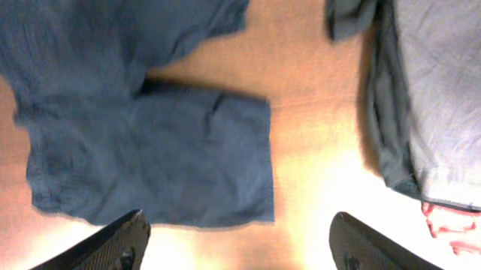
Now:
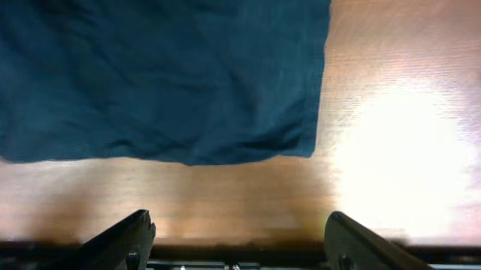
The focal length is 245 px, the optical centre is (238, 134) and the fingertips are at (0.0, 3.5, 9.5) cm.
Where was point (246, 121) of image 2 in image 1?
[233, 199]
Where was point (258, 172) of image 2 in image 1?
[243, 238]
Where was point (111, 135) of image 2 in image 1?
[156, 207]
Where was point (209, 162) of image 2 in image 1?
[213, 227]
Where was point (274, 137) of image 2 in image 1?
[250, 209]
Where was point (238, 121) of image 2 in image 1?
[229, 198]
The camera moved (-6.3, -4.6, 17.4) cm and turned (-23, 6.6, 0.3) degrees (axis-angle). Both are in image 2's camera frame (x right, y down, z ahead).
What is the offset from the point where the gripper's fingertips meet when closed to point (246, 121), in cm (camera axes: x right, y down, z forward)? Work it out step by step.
Match in image 1: (233, 199)
Lens distortion: small
With the camera's turn undone = (233, 199) rotated by (23, -6.6, -0.3) degrees = (205, 99)
Shift in x = 205 - 246 = -41 px
Pixels from centre = 205 - 238 = -33 px
Depth = (focal length * move right - pixels from centre * move ahead) / shift = (245 * (-6.3) - (-33) * 17.4) / (-41) = (-1543.5 - (-574.2)) / (-41) = -969.3 / (-41) = 23.6 cm
Right of the camera = (x - centre x) * depth / focal length = (246 - 238) * 23.6 / 245 = 0.8 cm
Down from the camera = (y - centre y) * depth / focal length = (121 - 134) * 23.6 / 245 = -1.3 cm
From the fingertips = (right, down, depth) - fingertips = (0.8, -1.3, 23.6) - (0.0, 3.5, 9.5) = (0.8, -4.8, 14.1) cm
If I closed now, would that point be between the fingertips? no
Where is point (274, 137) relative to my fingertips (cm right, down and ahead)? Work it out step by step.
Match in image 1: (250, 209)
Lens distortion: small
With the camera's turn undone = (250, 209) rotated by (23, -6.6, -0.3) degrees = (222, 108)
Shift in x = 222 - 274 = -52 px
Pixels from centre = 222 - 238 = -16 px
Depth = (focal length * move right - pixels from centre * move ahead) / shift = (245 * (-6.3) - (-16) * 17.4) / (-52) = (-1543.5 - (-278.4)) / (-52) = -1265.1 / (-52) = 24.3 cm
Right of the camera = (x - centre x) * depth / focal length = (274 - 238) * 24.3 / 245 = 3.6 cm
Down from the camera = (y - centre y) * depth / focal length = (137 - 134) * 24.3 / 245 = 0.3 cm
From the fingertips = (right, down, depth) - fingertips = (3.6, 0.3, 24.3) - (0.0, 3.5, 9.5) = (3.6, -3.2, 14.8) cm
If I closed now, would that point be between the fingertips? no
